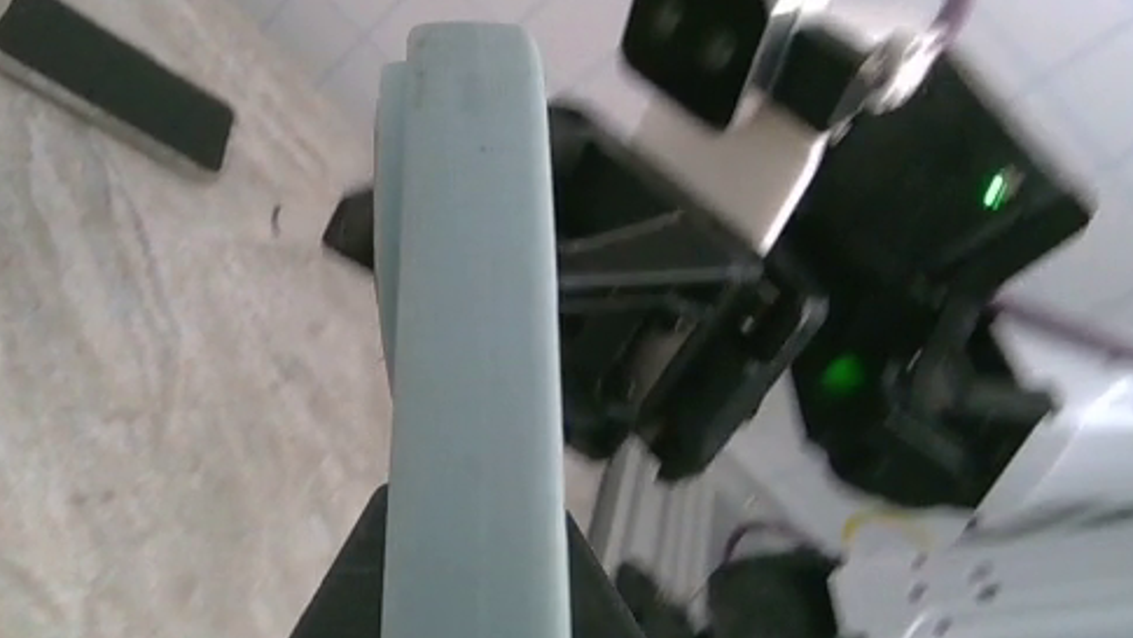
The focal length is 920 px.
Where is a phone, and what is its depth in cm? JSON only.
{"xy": [45, 45], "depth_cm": 51.0}
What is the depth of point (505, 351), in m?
0.064
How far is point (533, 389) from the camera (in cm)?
6.3
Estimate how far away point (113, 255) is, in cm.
47.2
